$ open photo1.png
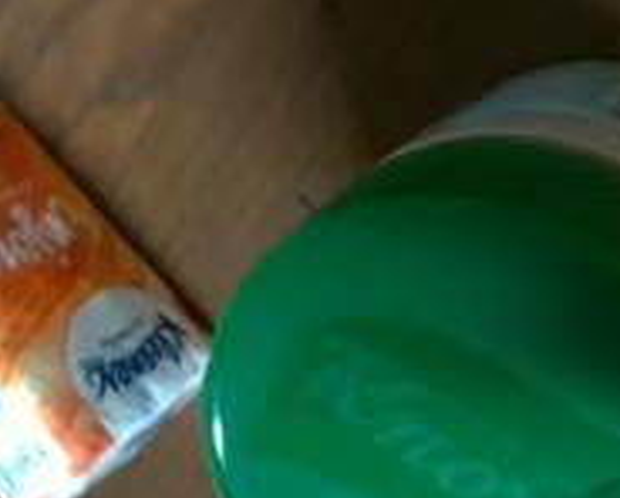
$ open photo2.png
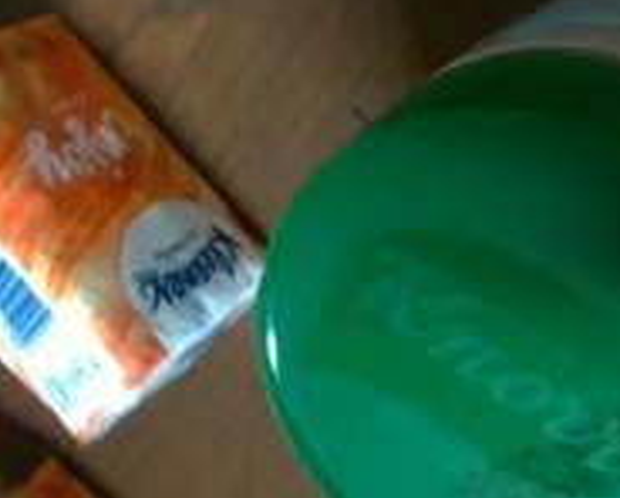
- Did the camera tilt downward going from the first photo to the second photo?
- yes
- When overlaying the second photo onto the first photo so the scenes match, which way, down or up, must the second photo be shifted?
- down
